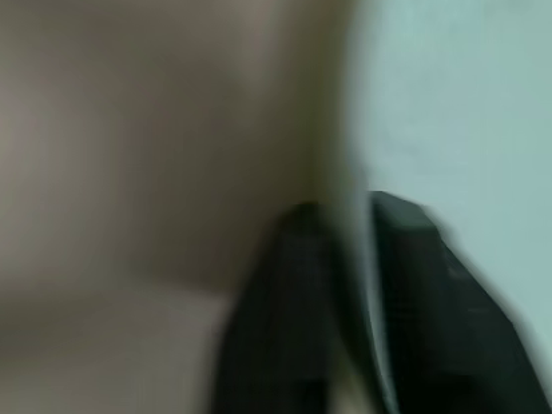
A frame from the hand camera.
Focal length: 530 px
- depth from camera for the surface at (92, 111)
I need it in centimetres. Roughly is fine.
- 8 centimetres
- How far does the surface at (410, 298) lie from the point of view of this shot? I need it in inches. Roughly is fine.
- 3 inches
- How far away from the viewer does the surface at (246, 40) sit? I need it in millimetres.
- 97 millimetres
